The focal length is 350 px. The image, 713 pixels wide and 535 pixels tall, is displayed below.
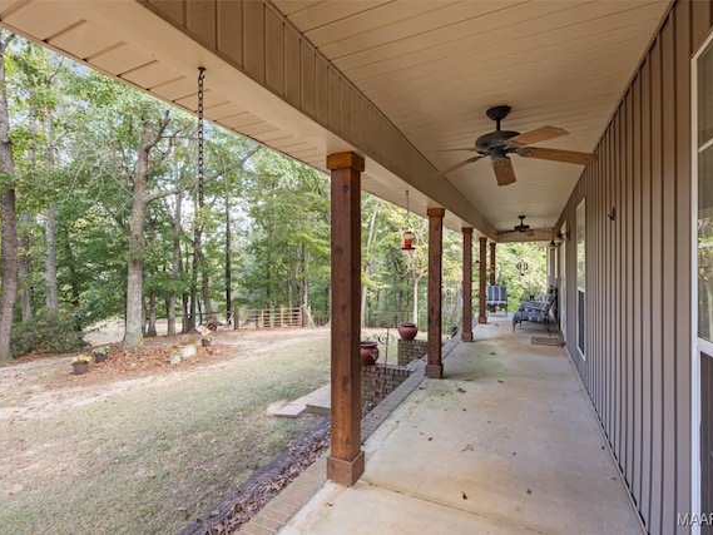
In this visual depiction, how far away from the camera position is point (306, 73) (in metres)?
1.88

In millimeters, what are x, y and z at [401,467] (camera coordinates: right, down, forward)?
(337, 1490, 2624)

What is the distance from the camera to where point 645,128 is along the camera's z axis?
1998 millimetres

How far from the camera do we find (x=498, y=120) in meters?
2.70

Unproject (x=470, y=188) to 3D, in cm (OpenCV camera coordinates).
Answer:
(175, -121, 541)

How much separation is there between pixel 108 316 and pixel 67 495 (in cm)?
1077

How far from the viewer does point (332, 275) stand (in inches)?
97.9

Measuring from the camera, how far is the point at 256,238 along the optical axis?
15893 mm

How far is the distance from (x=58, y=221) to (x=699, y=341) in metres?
13.6

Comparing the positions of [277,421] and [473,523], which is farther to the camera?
[277,421]

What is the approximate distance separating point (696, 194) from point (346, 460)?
2.42 meters

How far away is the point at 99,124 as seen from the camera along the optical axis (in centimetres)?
891

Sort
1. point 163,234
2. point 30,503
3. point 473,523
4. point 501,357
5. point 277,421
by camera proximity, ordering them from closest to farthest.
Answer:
point 473,523
point 30,503
point 277,421
point 501,357
point 163,234

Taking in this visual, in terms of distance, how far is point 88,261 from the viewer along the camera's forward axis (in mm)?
11324

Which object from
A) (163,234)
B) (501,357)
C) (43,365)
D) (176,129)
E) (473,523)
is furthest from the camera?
(163,234)

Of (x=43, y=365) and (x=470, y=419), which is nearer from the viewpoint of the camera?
(x=470, y=419)

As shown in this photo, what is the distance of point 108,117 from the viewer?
324 inches

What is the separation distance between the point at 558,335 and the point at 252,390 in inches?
252

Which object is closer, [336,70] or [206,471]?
[336,70]

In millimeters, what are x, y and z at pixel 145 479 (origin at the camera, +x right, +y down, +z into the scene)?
(-1961, 1974, 3297)

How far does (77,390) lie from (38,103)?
215 inches

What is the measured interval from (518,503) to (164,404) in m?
5.04

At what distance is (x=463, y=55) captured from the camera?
77.7 inches
